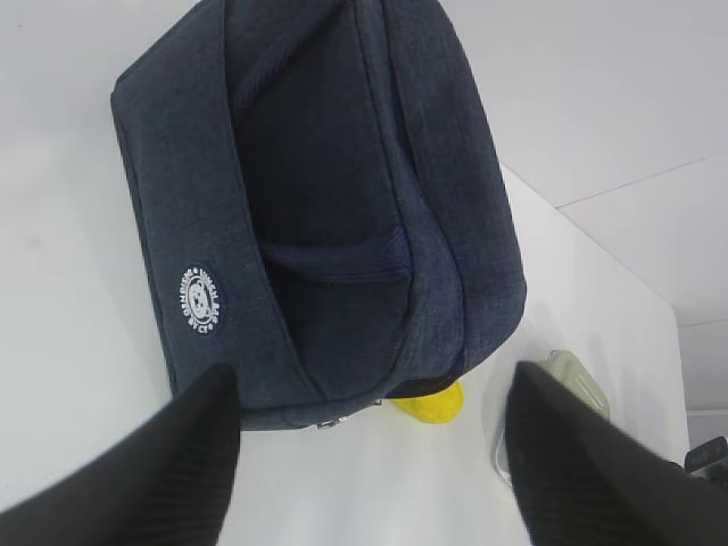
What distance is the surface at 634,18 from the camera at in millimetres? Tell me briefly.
Maybe 469 mm.
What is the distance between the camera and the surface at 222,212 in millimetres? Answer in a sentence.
The surface at 222,212 sits about 266 mm away.
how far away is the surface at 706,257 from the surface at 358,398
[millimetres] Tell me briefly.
Looks like 698 mm.
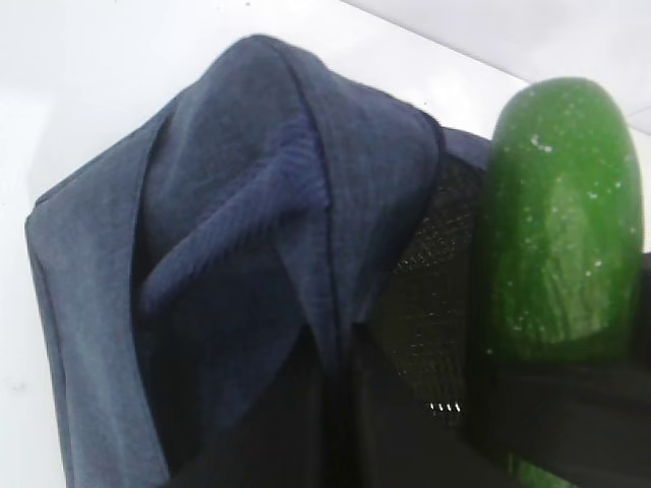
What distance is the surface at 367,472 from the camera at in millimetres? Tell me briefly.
Maybe 64 mm.
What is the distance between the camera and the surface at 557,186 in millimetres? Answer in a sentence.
The surface at 557,186 sits about 103 mm away.
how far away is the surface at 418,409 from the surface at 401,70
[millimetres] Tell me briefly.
Looks like 357 mm.
